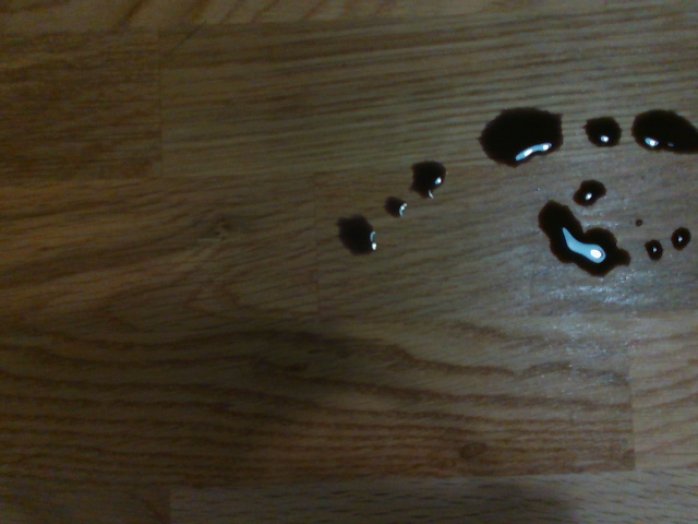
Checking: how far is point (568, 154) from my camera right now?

208 millimetres.

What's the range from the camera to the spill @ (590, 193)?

208 millimetres.

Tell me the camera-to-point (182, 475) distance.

204 millimetres.

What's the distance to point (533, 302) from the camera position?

206 millimetres.

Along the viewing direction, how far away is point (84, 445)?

205 millimetres.

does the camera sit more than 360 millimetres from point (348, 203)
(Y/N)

N.

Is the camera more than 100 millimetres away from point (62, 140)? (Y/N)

Y.

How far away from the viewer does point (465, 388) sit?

205 millimetres.

